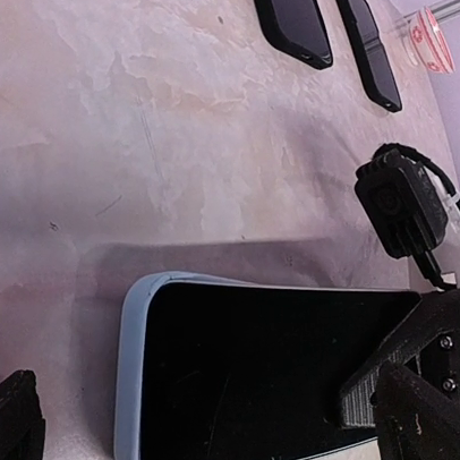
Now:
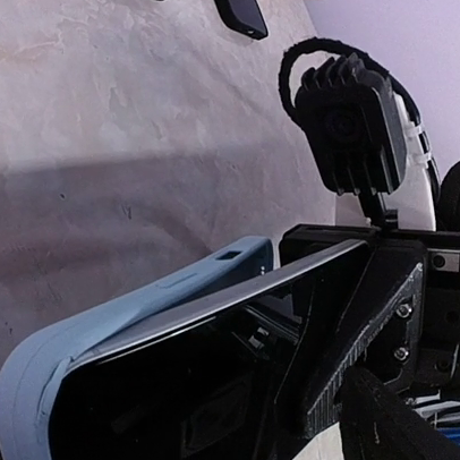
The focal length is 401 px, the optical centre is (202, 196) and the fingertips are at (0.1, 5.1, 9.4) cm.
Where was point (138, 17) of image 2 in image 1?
[303, 84]
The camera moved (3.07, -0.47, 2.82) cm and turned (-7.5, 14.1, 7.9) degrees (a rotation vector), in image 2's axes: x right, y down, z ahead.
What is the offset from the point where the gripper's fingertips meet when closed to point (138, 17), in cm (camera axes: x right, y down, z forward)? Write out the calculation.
In image 1: (303, 84)
Lens distortion: too large to triangulate
Estimated depth ≈ 22.8 cm
Right of the camera ≈ -3.9 cm
Down from the camera ≈ -11.0 cm
From the fingertips = (right, down, depth) − fingertips = (-3.9, -11.0, 22.8) − (0.1, 5.1, 9.4) = (-4.0, -16.1, 13.4) cm
Would the fingertips close on that exact spot? no
